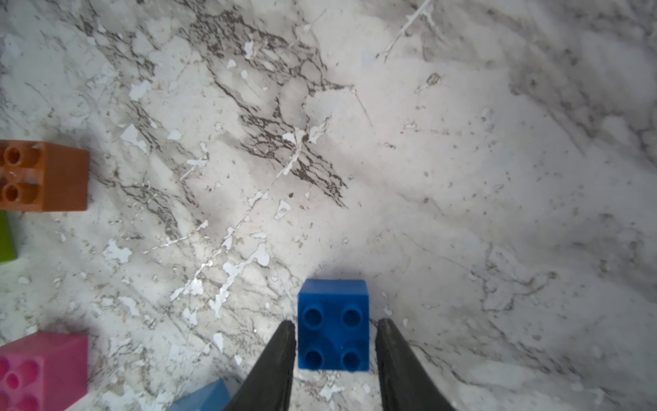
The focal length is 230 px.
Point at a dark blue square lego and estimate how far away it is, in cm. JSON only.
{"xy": [334, 301], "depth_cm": 9.6}
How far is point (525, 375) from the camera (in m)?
0.113
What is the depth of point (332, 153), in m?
0.119
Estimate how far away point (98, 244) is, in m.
0.127
